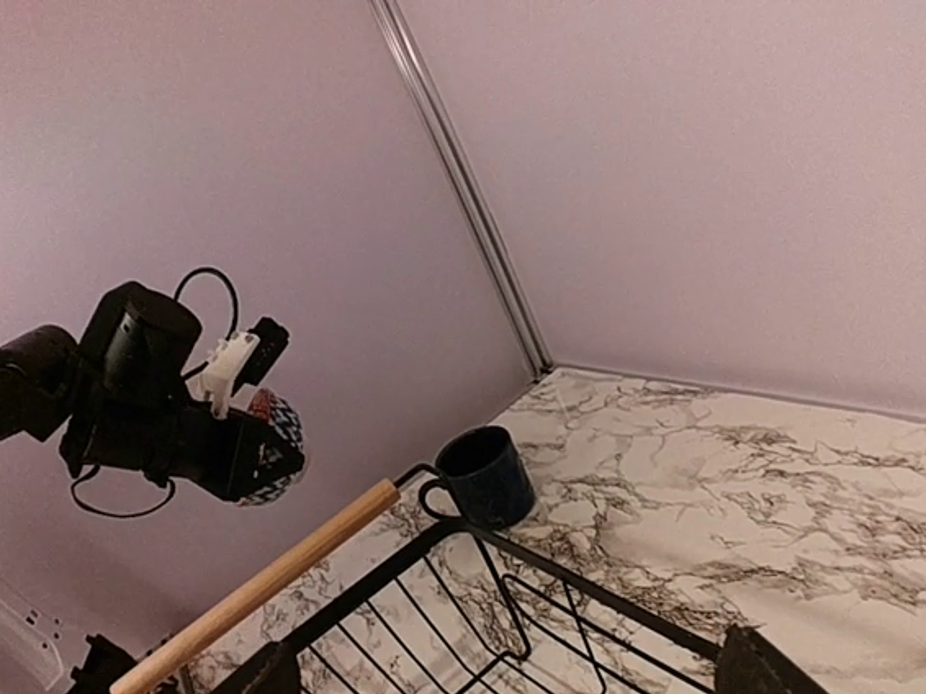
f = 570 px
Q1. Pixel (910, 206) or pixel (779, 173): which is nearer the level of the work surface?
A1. Pixel (910, 206) is lower.

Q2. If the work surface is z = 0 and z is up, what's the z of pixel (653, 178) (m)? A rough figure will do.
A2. Its height is 0.27 m.

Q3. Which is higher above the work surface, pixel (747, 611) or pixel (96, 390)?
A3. Pixel (96, 390) is higher.

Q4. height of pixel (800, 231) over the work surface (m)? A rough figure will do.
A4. It's 0.19 m up.

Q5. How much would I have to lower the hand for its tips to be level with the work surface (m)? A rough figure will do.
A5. The drop is 0.30 m.

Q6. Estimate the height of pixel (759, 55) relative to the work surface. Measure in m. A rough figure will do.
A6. Its height is 0.37 m.

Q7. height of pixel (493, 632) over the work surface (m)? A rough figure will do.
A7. It's 0.00 m up.

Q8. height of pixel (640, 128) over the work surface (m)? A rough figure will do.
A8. It's 0.32 m up.

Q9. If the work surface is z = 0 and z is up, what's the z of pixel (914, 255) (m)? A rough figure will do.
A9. Its height is 0.17 m.

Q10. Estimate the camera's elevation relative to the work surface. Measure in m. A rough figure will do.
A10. The camera is at 0.38 m.

